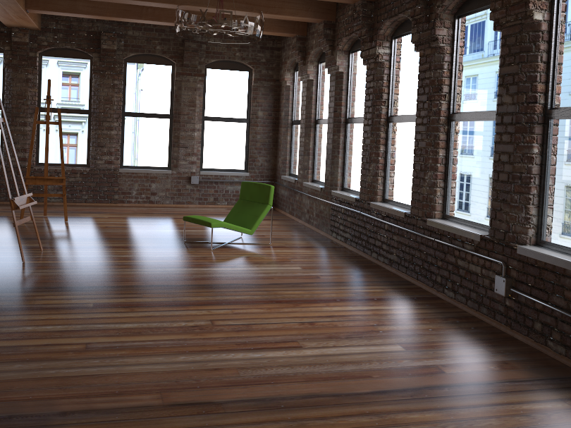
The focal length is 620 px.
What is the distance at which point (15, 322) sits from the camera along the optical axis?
462 cm

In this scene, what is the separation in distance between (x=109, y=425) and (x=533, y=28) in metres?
3.94

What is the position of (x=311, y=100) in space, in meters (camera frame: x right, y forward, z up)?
(0.43, 10.26, 1.89)

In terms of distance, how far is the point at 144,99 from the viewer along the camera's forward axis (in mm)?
11686

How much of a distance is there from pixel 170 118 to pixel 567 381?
926 cm

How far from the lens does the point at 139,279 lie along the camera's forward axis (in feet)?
19.9

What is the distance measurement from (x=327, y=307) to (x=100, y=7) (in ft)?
21.0

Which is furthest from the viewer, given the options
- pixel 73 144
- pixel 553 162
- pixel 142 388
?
pixel 73 144

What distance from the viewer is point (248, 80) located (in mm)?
12119

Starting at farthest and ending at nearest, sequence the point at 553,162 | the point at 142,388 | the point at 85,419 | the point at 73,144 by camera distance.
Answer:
1. the point at 73,144
2. the point at 553,162
3. the point at 142,388
4. the point at 85,419

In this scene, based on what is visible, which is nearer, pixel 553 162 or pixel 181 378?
pixel 181 378

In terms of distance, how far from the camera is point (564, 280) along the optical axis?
4266mm

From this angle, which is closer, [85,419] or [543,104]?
[85,419]

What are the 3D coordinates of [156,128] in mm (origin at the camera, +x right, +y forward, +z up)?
(-2452, 11796, 1618)

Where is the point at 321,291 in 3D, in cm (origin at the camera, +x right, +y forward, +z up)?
(33, 592, -72)

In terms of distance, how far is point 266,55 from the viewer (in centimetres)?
1193

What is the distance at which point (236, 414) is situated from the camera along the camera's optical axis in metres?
3.29

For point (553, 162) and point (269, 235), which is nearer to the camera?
point (553, 162)

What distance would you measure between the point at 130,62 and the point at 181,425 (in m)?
9.53

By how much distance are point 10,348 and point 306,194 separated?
6.49 m

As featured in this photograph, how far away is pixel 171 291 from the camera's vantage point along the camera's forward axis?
5.67 meters

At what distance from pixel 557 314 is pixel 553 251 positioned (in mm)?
487

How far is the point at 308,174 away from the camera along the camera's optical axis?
10.4 meters
